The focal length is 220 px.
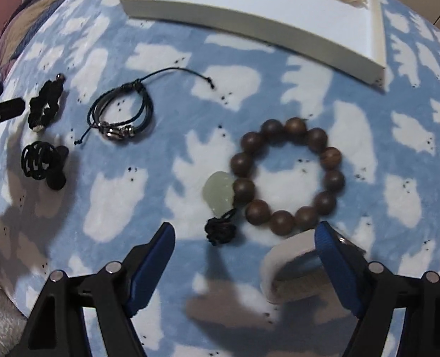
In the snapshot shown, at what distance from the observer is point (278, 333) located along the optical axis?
143mm

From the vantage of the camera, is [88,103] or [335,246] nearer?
[335,246]

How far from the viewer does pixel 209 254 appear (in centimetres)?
16.1

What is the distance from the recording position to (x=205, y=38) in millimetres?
202

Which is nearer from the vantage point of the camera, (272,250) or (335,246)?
(335,246)

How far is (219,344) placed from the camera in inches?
5.67

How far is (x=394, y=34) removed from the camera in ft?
0.63

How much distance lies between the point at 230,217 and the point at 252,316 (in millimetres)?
86

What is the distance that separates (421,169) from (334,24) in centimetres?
20.8

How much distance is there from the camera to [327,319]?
0.465 ft

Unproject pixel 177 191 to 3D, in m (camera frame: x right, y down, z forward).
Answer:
(-0.034, 0.010, 0.173)

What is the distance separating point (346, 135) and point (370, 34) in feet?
0.58

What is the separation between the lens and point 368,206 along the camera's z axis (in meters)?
0.16

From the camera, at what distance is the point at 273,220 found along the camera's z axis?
153 millimetres

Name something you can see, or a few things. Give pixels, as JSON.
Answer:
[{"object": "bead bracelet", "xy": [288, 176]}]

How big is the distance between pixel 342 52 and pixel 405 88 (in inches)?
4.33

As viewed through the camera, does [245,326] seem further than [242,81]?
No

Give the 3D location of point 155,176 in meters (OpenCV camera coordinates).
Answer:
(-0.053, -0.001, 0.176)
